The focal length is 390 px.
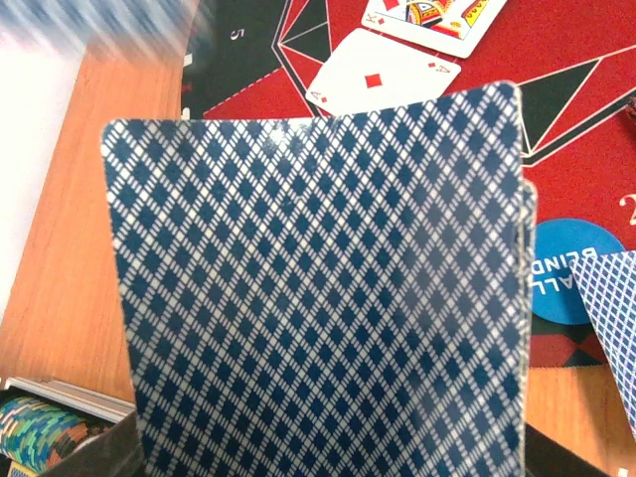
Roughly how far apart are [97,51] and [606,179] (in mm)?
488

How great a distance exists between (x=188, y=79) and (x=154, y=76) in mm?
52

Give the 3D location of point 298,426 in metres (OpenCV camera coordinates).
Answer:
(-0.002, 0.029, 0.060)

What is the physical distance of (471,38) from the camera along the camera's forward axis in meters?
0.23

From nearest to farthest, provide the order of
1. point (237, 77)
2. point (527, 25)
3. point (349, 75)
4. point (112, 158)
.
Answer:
1. point (112, 158)
2. point (527, 25)
3. point (349, 75)
4. point (237, 77)

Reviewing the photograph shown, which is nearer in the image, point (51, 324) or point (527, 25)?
point (527, 25)

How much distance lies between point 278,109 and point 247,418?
0.839 ft

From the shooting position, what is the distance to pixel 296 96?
0.910 feet

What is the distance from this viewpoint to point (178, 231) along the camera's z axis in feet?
0.18

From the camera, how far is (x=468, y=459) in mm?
53

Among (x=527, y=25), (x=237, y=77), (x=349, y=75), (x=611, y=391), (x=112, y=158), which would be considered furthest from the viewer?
(x=237, y=77)

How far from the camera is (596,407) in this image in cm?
16.3

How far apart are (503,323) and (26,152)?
50.4cm

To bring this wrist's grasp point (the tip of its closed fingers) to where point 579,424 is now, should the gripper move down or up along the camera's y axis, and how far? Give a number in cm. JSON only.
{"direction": "down", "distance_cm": 4.4}

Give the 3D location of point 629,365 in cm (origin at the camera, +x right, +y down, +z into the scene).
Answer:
(12.7, 5.1, 15.5)

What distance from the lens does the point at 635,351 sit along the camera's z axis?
0.16m

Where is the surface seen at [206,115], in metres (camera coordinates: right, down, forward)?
(-0.089, -0.102, 0.318)

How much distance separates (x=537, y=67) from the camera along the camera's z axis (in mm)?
207

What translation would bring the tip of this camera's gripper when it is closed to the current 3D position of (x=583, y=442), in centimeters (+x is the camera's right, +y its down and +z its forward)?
(11.3, 5.1, 6.8)

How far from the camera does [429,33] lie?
0.781 feet

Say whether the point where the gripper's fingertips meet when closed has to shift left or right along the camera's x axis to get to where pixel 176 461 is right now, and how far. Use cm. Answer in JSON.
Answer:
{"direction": "left", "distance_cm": 2.2}

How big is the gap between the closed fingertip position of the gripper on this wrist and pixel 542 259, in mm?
138

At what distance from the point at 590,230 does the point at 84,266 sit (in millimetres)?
374

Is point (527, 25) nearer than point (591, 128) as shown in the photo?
No

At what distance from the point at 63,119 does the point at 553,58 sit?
0.48 m

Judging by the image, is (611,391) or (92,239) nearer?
(611,391)

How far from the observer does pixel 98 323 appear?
0.32 m
